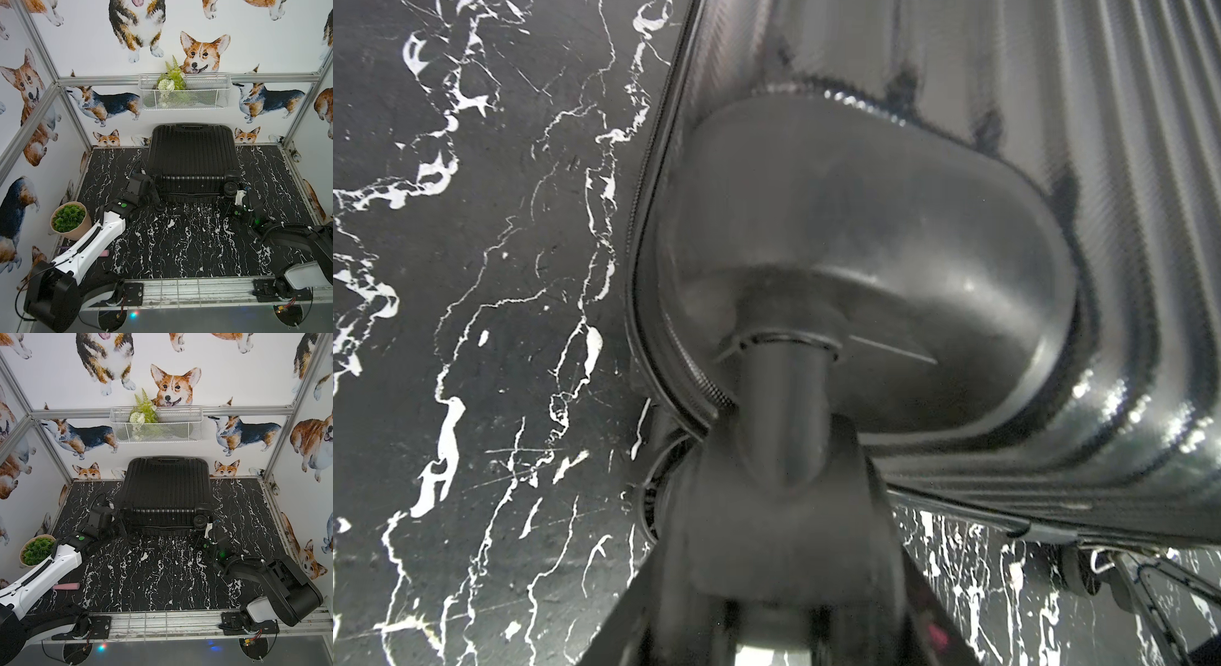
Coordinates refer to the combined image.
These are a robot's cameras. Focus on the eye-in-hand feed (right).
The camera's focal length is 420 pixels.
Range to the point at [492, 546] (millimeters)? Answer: 204 millimeters
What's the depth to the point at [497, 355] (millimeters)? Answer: 224 millimeters
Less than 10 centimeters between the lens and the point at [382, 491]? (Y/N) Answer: N
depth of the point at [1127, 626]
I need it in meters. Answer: 0.356 meters
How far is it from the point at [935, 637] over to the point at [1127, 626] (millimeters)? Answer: 441 millimeters
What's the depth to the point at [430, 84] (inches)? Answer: 9.6 inches
